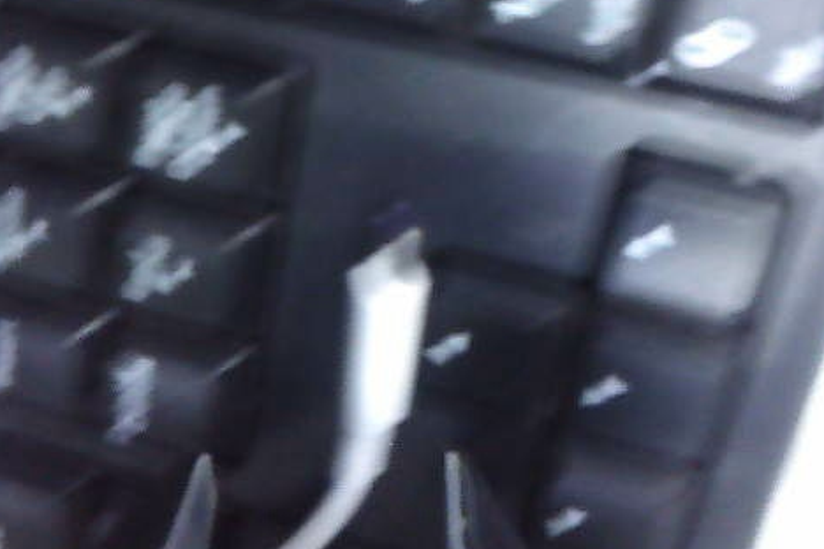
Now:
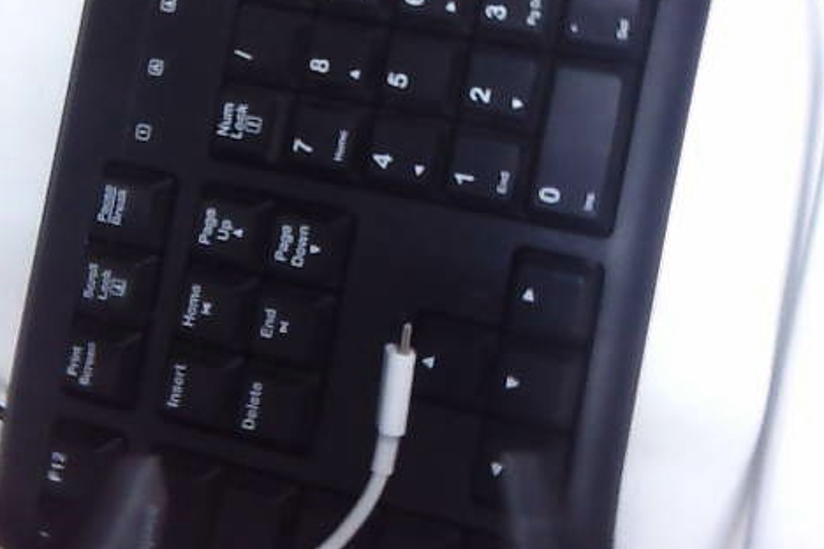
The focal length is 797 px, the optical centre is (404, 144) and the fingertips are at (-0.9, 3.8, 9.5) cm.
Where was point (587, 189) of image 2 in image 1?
[787, 35]
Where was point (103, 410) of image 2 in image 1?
out of view
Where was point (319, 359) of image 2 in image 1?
[251, 318]
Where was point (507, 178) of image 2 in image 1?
[610, 9]
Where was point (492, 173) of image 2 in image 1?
out of view
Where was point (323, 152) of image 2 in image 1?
out of view
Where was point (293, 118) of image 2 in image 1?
out of view
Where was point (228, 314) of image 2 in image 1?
[70, 249]
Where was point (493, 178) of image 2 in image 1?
[580, 10]
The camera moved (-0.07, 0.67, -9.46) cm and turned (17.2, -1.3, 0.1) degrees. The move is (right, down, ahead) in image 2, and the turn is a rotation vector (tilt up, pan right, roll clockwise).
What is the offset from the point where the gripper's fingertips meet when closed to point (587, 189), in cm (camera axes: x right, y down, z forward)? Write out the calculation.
Same point in image 1: (787, 35)
Lens distortion: small
With the camera's turn undone = (787, 35) rotated by (-17.2, 1.3, -0.1) degrees = (811, 276)
Shift in x = 811 − 587 = 224 px
Pixels from centre = 811 − 404 = 407 px
Depth = (focal length × move right − pixels from centre × move ahead) / shift = (797 × (-0.07) − 407 × (-9.46)) / 224 = (-55.79 − (-3850.22)) / 224 = 3794.43 / 224 = 16.9 cm
Right of the camera = (x − centre x) × depth / focal length = (587 − 404) × 16.9 / 797 = 3.9 cm
Down from the camera = (y − centre y) × depth / focal length = (189 − 144) × 16.9 / 797 = 1.0 cm
From the fingertips = (right, down, depth) − fingertips = (3.9, 1.0, 16.9) − (-0.9, 3.8, 9.5) = (4.8, -2.8, 7.4) cm
Between the fingers? no
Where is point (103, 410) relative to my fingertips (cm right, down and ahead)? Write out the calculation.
Same point in image 1: out of view, so can't triangulate
Estimated depth ≈ 19.0 cm
Right of the camera = (x − centre x) × depth / focal length = (103 − 404) × 19.0 / 797 = -7.2 cm
Down from the camera = (y − centre y) × depth / focal length = (410 − 144) × 19.0 / 797 = 6.3 cm
From the fingertips = (right, down, depth) − fingertips = (-7.2, 6.3, 19.0) − (-0.9, 3.8, 9.5) = (-6.3, 2.5, 9.5) cm
Between the fingers? no
